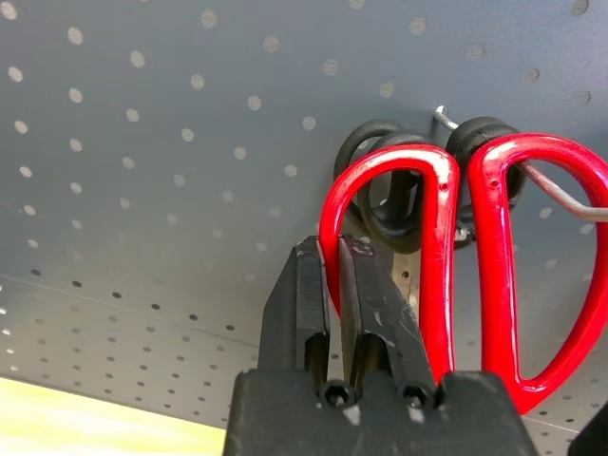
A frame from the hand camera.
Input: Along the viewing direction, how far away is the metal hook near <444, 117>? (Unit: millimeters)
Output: 149
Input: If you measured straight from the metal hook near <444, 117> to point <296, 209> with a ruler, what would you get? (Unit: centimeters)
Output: 7.7
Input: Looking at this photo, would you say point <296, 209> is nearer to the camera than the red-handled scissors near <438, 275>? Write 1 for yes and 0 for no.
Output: 0
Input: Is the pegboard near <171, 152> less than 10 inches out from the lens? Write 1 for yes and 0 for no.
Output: 1
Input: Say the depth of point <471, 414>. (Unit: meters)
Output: 0.057
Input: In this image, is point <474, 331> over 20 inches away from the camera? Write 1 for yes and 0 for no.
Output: 0
